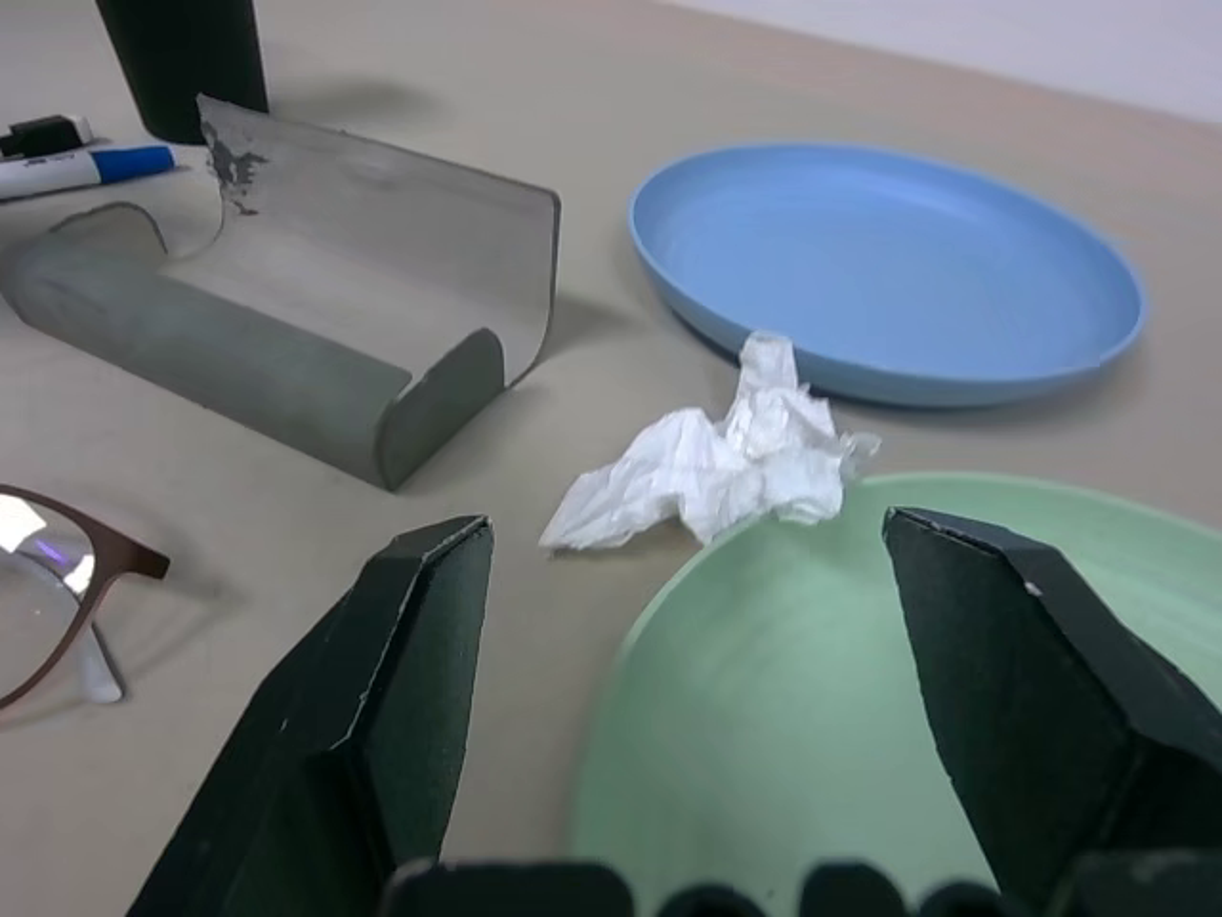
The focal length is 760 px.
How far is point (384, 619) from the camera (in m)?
0.07
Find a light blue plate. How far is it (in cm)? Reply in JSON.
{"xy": [1007, 295], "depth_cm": 29.6}
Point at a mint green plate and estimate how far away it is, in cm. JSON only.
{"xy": [760, 749], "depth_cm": 14.7}
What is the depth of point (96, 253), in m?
0.23
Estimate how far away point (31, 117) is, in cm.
38.6
